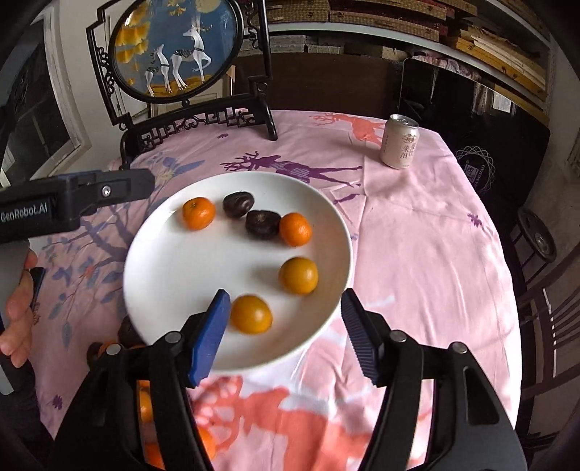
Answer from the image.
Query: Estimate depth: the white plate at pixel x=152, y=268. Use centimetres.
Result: It's 23.2 cm away.
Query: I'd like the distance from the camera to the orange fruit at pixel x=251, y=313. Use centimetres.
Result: 17.1 cm.
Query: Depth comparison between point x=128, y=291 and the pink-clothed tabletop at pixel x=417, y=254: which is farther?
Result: The more distant is the pink-clothed tabletop at pixel x=417, y=254.
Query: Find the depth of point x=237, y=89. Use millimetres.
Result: Point x=237, y=89 sits about 1010 mm away.
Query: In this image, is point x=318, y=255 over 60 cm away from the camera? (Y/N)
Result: N.
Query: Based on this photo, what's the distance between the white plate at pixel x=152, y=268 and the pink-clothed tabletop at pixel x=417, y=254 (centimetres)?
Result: Straight line: 32.0 cm.
